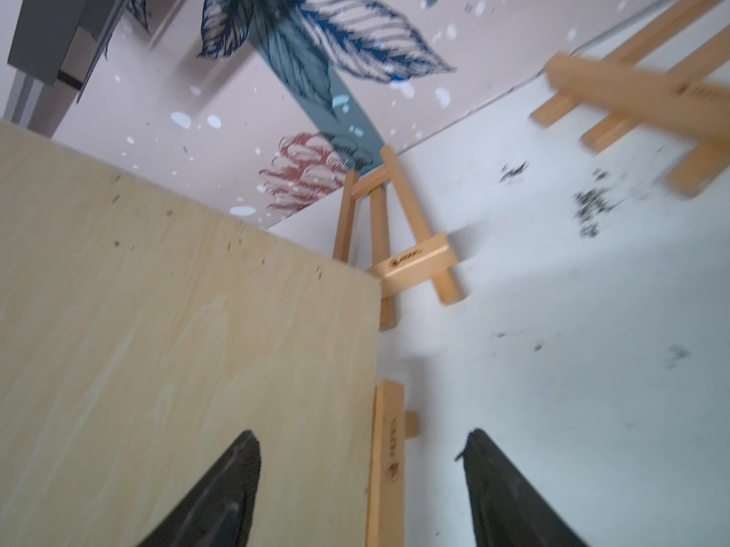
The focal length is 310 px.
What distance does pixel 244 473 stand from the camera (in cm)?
8.3

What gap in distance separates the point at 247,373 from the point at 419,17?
443 millimetres

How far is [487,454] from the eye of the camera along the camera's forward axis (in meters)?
0.08

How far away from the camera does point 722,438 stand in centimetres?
16.3

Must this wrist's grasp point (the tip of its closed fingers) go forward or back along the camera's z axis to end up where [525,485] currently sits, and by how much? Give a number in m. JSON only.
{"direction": "back", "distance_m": 0.024}

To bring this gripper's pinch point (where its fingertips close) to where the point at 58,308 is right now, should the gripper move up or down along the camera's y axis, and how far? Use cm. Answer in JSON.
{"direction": "up", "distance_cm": 3.2}

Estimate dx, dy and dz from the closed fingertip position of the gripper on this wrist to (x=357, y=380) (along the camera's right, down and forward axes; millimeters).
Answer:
(-5, 27, 142)

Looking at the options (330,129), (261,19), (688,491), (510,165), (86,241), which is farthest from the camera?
(330,129)

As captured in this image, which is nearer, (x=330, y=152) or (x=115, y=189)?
(x=115, y=189)

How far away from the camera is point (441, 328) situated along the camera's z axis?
29.3cm

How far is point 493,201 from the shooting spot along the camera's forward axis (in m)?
0.33

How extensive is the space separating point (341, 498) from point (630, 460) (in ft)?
0.56

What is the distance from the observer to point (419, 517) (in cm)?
22.9

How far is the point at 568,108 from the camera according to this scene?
322 mm

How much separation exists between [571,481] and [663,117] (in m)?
0.25

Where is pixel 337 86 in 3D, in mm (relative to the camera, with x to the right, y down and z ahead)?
(-42, -270, 471)

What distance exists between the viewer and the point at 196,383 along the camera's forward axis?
0.605 feet

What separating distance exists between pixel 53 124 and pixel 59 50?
385 mm

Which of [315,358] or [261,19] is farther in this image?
[261,19]

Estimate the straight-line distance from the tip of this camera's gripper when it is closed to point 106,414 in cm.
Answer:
15.1

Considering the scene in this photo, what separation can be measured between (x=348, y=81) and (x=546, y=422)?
47.0cm

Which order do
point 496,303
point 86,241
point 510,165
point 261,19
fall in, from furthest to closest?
point 261,19 → point 510,165 → point 496,303 → point 86,241

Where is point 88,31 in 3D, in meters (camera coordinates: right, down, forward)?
(-0.273, -0.223, 0.297)

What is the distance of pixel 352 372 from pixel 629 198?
10.09 inches

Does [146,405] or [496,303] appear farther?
[496,303]

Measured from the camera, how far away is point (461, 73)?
0.43 m

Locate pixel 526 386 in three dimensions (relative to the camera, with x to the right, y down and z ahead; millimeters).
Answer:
(118, 78, 228)
